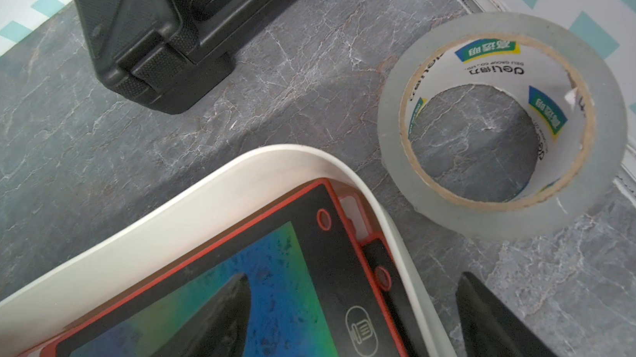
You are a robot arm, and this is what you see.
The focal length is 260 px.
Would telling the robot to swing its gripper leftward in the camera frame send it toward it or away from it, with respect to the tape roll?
away from it
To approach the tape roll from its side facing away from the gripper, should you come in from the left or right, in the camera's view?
right
